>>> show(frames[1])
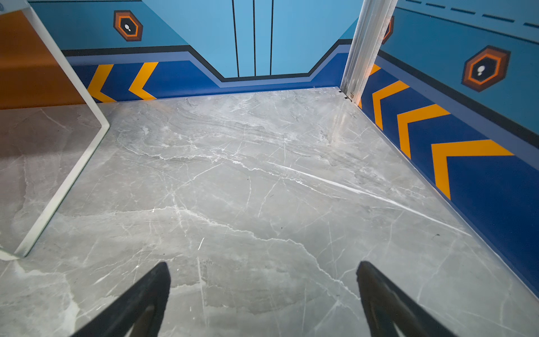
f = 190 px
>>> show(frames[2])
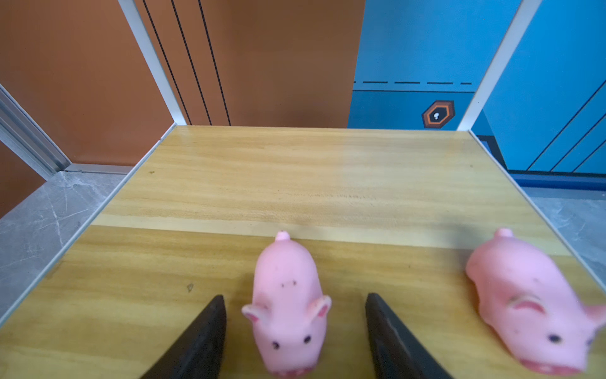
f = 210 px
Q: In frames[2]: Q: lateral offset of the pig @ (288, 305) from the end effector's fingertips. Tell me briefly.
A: Something like 2 mm to the left.
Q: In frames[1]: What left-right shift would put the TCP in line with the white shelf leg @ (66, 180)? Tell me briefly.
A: Roughly 242 mm to the left for the white shelf leg @ (66, 180).
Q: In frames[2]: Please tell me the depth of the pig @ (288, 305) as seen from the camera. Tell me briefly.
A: It's roughly 79 mm from the lens.
